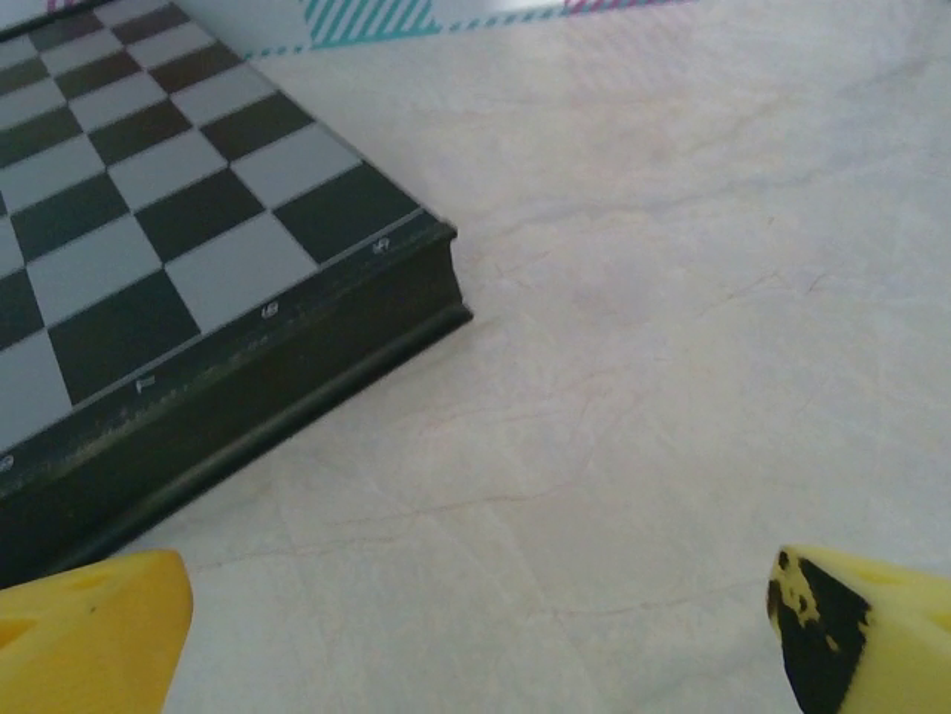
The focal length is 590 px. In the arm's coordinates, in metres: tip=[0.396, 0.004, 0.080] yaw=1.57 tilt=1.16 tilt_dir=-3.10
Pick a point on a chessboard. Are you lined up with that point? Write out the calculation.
Chessboard: pixel (216, 271)
Where the gripper would land, going straight down: (509, 673)
Error right in the image ≈ -0.086 m
Error up in the image ≈ 0.111 m
Image right, in the arm's axes = (cos(yaw), sin(yaw)) = (cos(1.57), sin(1.57)) = (0.001, 1.000)
Image up, in the arm's axes = (-sin(yaw), cos(yaw)) = (-1.000, 0.001)
Move = error right * image right + error up * image up = -0.086 * (0.001, 1.000) + 0.111 * (-1.000, 0.001) = (-0.111, -0.086) m
Target = tip + move = (0.396, 0.004) + (-0.111, -0.086) = (0.285, -0.082) m
Length of the move = sqrt((-0.111)^2 + (-0.086)^2) = 0.140 m
Lined up (within 0.02 m)? 0.140 >= 0.02, so no
